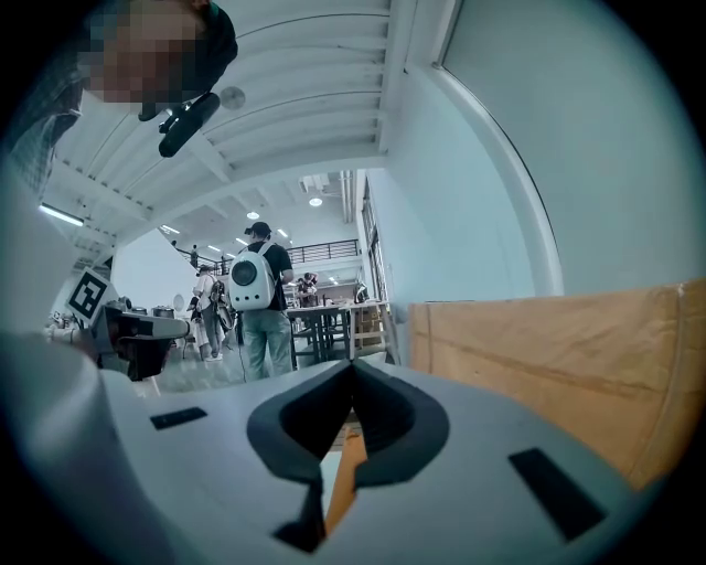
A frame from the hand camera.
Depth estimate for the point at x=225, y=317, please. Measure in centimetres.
256.3 centimetres
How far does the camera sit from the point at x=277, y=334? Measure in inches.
47.9 inches
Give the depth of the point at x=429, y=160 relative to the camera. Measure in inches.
34.8 inches
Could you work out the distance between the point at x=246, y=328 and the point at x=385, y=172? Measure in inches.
90.2 inches
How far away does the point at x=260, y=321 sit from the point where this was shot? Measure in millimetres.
1216 millimetres
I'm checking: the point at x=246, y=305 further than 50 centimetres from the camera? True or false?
true
